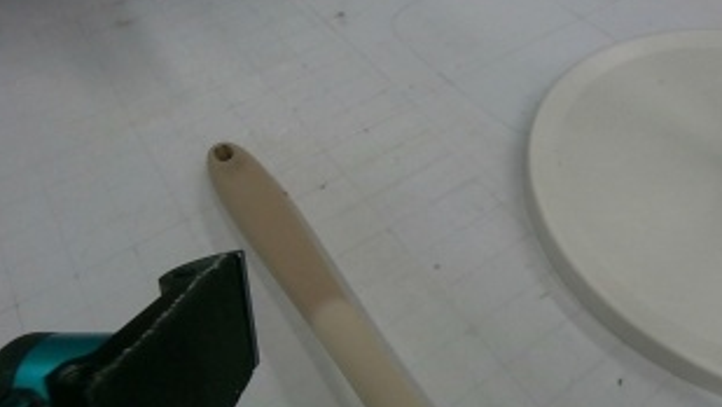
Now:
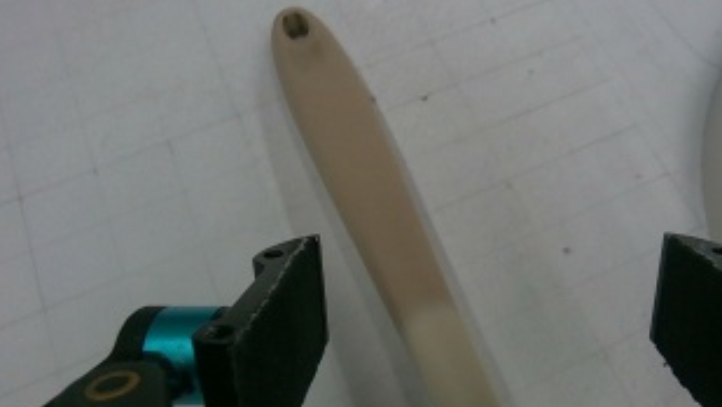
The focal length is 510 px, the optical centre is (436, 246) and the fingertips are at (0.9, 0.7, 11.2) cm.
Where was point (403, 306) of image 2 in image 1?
[310, 306]
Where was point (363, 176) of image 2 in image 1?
[280, 239]
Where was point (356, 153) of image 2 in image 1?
[274, 225]
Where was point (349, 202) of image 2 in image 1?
[272, 258]
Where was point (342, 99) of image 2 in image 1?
[261, 193]
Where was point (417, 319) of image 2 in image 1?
[320, 313]
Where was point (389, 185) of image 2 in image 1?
[299, 242]
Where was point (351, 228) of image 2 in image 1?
[277, 276]
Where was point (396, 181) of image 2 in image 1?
[304, 239]
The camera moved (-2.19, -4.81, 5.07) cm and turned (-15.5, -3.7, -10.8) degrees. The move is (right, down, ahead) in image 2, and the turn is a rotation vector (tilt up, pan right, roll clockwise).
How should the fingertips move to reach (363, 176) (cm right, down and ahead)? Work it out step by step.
Same point in image 1: (280, 239)
Lens distortion: small
With the camera's turn undone = (280, 239) rotated by (15.5, 3.7, 10.8) degrees = (326, 72)
Parallax in y = 72 − 176 = -104 px
Pixels from centre = 72 − 246 = -174 px
Depth = (focal length × move down − pixels from centre × move ahead) ÷ parallax = (510 × (-4.81) − (-174) × 5.07) ÷ (-104) = (-2453.1 − (-882.18)) ÷ (-104) = -1570.92 ÷ (-104) = 15.1 cm
Right of the camera = (x − centre x) × depth ÷ focal length = (363 − 436) × 15.1 ÷ 510 = -2.2 cm
Down from the camera = (y − centre y) × depth ÷ focal length = (176 − 246) × 15.1 ÷ 510 = -2.1 cm
From the fingertips = (right, down, depth) − fingertips = (-2.2, -2.1, 15.1) − (0.9, 0.7, 11.2) = (-3.1, -2.8, 3.9) cm
Between the fingers? no
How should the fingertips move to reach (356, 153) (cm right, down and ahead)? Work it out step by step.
Same point in image 1: (274, 225)
Lens distortion: small
With the camera's turn undone = (274, 225) rotated by (15.5, 3.7, 10.8) degrees = (322, 55)
Parallax in y = 55 − 153 = -98 px
Pixels from centre = 55 − 246 = -191 px
Depth = (focal length × move down − pixels from centre × move ahead) ÷ parallax = (510 × (-4.81) − (-191) × 5.07) ÷ (-98) = (-2453.1 − (-968.37)) ÷ (-98) = -1484.73 ÷ (-98) = 15.2 cm
Right of the camera = (x − centre x) × depth ÷ focal length = (356 − 436) × 15.2 ÷ 510 = -2.4 cm
Down from the camera = (y − centre y) × depth ÷ focal length = (153 − 246) × 15.2 ÷ 510 = -2.8 cm
From the fingertips = (right, down, depth) − fingertips = (-2.4, -2.8, 15.2) − (0.9, 0.7, 11.2) = (-3.3, -3.5, 4.0) cm
Between the fingers? no
